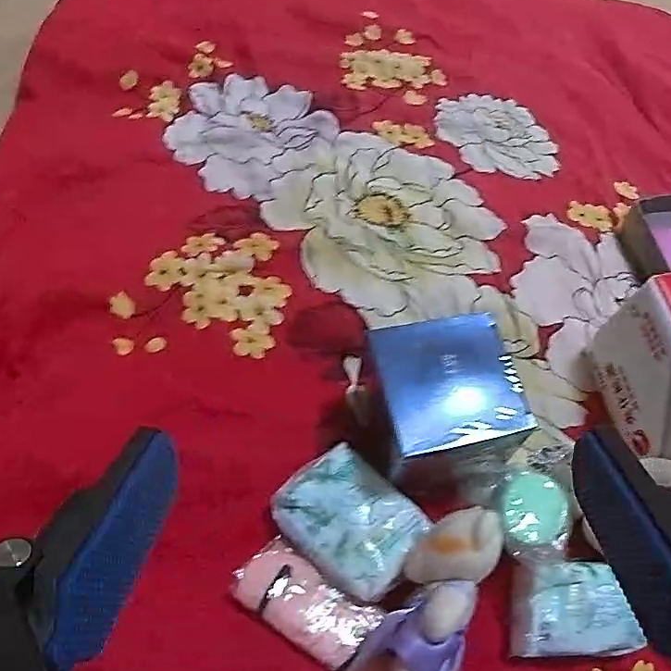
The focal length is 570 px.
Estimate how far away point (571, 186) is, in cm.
46.9
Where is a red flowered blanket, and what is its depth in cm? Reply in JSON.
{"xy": [238, 171], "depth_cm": 43.7}
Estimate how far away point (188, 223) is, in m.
0.40
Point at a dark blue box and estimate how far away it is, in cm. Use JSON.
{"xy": [449, 392], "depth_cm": 28.6}
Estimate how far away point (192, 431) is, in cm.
30.7
